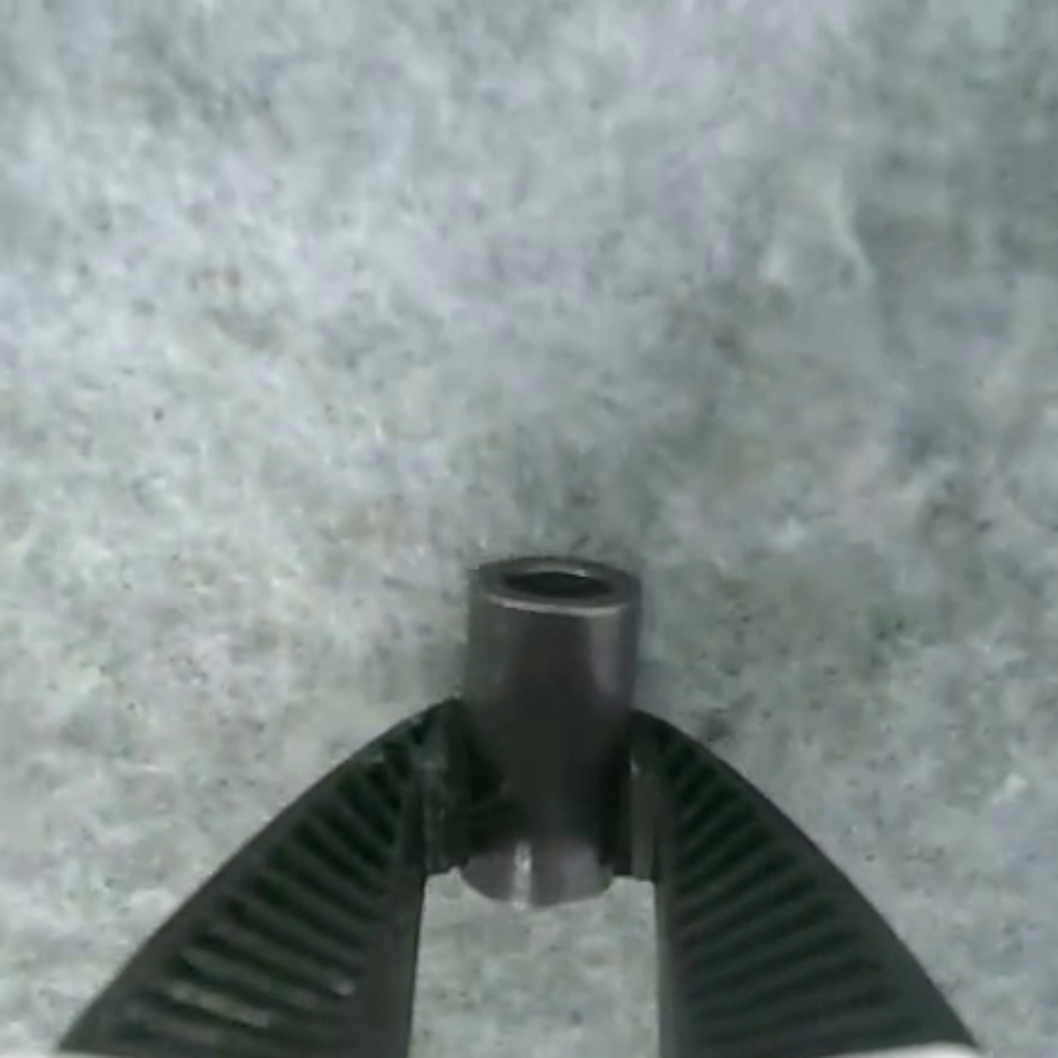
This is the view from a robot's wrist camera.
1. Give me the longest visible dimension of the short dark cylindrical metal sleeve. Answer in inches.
Lengthwise, the short dark cylindrical metal sleeve comes in at around 1.5 inches.
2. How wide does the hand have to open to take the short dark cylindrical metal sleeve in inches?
A gripper closing on the short dark cylindrical metal sleeve needs an opening of about 0.7 inches.
